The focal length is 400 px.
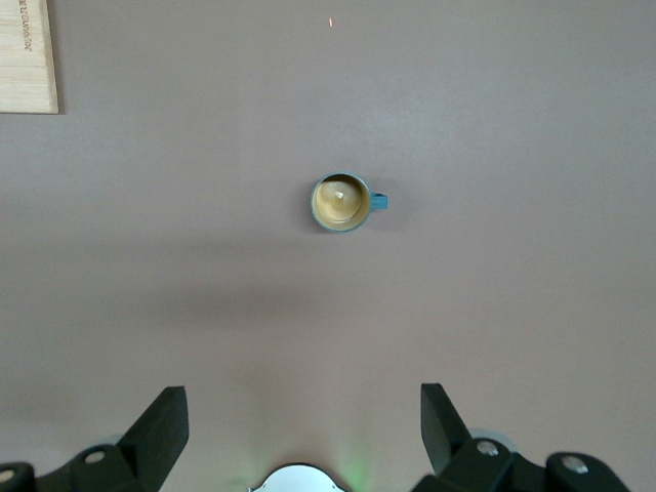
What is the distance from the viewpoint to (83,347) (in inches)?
26.91

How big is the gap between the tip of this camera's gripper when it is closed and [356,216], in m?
0.45

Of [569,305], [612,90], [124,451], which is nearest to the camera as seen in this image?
[124,451]

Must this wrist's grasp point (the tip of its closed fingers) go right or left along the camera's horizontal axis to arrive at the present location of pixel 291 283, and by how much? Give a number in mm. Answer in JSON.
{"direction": "left", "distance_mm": 53}

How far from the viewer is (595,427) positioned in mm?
693

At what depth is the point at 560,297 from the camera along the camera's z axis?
650 mm

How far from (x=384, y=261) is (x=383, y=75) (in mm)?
286

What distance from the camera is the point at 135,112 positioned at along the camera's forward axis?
23.94 inches

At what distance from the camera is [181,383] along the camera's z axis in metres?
0.69

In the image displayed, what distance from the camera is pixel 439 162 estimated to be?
614mm

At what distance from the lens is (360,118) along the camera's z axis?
1.981 feet

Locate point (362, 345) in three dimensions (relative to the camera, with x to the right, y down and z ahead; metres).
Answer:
(0.054, 0.167, 0.673)

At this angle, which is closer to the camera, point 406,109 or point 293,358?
point 406,109

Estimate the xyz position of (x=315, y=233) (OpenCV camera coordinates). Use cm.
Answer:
(-2.5, -2.3, 63.9)

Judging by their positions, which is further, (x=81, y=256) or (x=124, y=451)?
(x=81, y=256)

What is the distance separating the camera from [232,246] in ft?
2.12

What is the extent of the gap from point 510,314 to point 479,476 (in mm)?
625

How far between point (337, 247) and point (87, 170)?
0.42 m

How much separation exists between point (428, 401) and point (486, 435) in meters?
0.67

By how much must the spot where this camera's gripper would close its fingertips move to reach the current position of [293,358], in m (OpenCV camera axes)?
(-0.052, 0.130, 0.516)

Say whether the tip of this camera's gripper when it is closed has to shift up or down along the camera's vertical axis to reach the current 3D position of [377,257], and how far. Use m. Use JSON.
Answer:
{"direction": "up", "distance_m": 0.043}

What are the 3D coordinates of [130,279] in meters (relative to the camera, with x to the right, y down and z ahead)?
(-0.334, 0.053, 0.659)

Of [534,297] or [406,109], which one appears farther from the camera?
[534,297]

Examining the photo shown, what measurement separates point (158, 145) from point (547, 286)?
665mm

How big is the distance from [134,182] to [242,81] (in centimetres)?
23.4

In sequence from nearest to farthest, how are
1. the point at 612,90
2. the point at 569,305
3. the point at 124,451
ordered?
the point at 124,451, the point at 612,90, the point at 569,305

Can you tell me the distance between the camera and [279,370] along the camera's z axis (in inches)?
26.95
